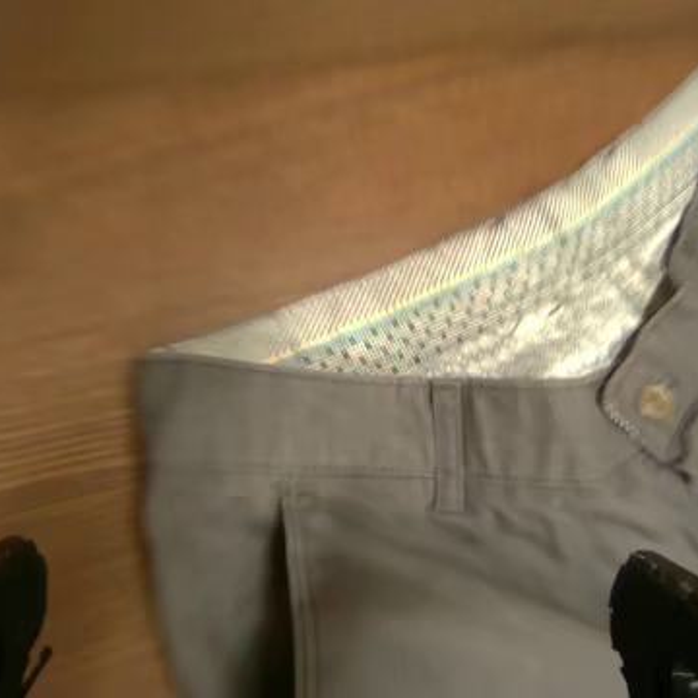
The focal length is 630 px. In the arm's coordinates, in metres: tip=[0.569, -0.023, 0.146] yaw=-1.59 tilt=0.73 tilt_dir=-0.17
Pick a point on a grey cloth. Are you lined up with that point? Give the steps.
Grey cloth: at (398, 520)
Where the gripper would land, going straight down: (276, 543)
Offset right in the image ≈ 0.048 m
Offset up in the image ≈ 0.009 m
Image right, in the arm's axes = (cos(yaw), sin(yaw)) = (cos(-1.59), sin(-1.59)) = (-0.019, -1.000)
Image up, in the arm's axes = (-sin(yaw), cos(yaw)) = (1.000, -0.019)
Move = offset right · image right + offset up · image up = 0.048 · (-0.019, -1.000) + 0.009 · (1.000, -0.019) = (0.008, -0.048) m
Target = tip + move = (0.569, -0.023) + (0.008, -0.048) = (0.577, -0.071) m
Distance to move = √(0.008² + (-0.048)²) = 0.049 m
Lined up (within 0.02 m)? 0.049 ≥ 0.02, so no
